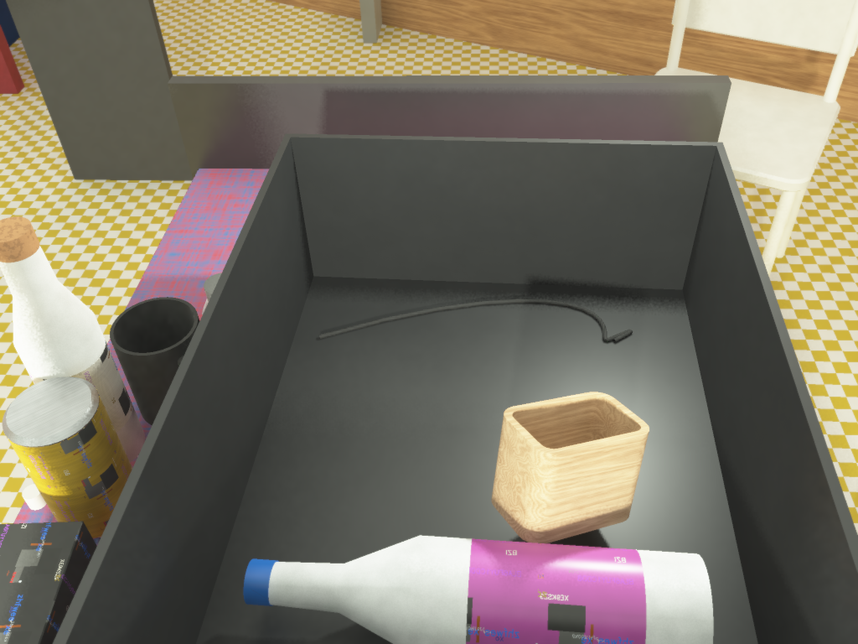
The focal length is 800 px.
How far does the camera sit from the cap at pixel <33, 497>, in metres? Tell me briefly.
Around 0.640 meters.

What's the spatial distance between the bin at pixel <569, 475> and the spot at <129, 563>, in metres? Tell me briefly.
Estimated: 0.277 meters.

Would you say the bin at pixel <569, 475> is behind the spot at <397, 533>, depth-wise, from the camera's view? Write 1 for yes and 0 for no.
0

Are the camera and the spot at <148, 45> less than 1 meter apart? Write 1 for yes and 0 for no.
0

Check if the spot at <269, 223> is closer to camera than the spot at <565, 631>. Write 1 for yes and 0 for no.
0

